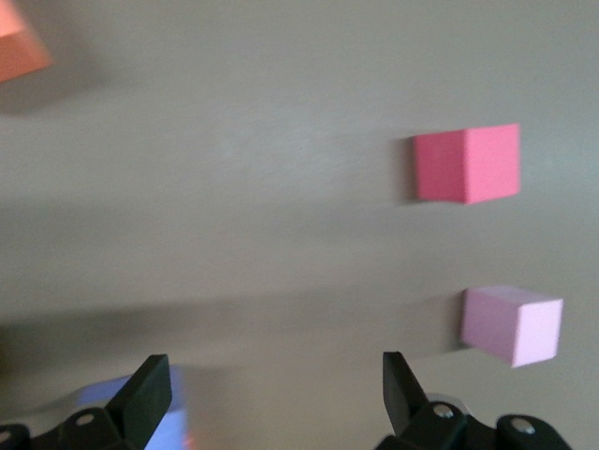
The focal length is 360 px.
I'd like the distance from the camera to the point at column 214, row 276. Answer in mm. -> 276 mm
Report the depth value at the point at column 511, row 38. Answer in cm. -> 35.9 cm
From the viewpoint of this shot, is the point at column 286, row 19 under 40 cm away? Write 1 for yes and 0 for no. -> 1
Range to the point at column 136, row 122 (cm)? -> 24.2 cm
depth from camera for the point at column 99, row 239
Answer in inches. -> 9.5 in
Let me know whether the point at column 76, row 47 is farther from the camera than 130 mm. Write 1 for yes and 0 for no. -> 1
